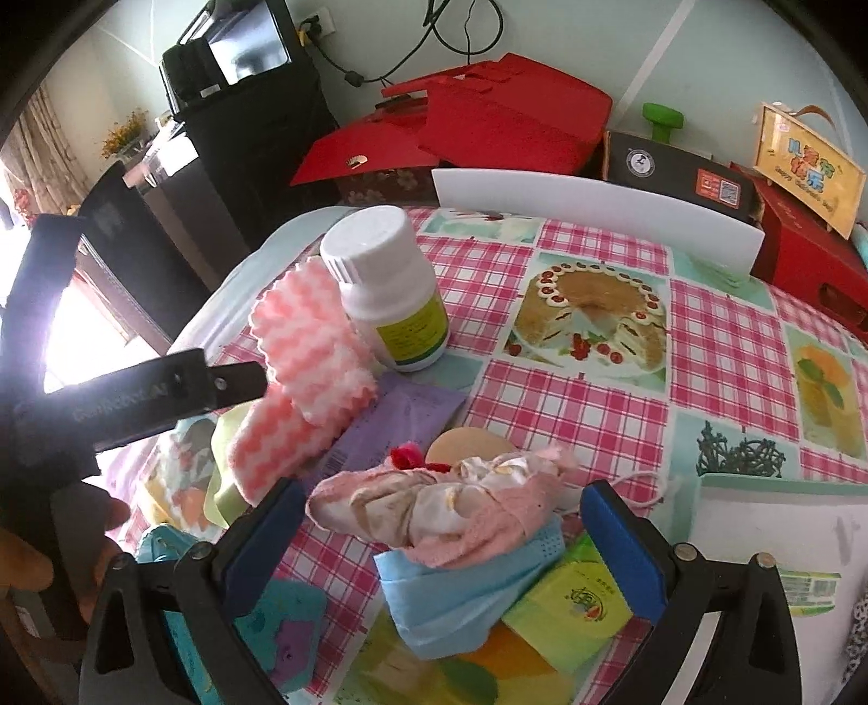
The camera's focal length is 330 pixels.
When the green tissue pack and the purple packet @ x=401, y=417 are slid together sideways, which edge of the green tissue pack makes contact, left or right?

Left

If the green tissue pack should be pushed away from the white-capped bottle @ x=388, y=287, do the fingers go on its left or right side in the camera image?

Left

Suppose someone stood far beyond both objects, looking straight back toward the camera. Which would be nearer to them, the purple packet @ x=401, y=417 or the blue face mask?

The purple packet

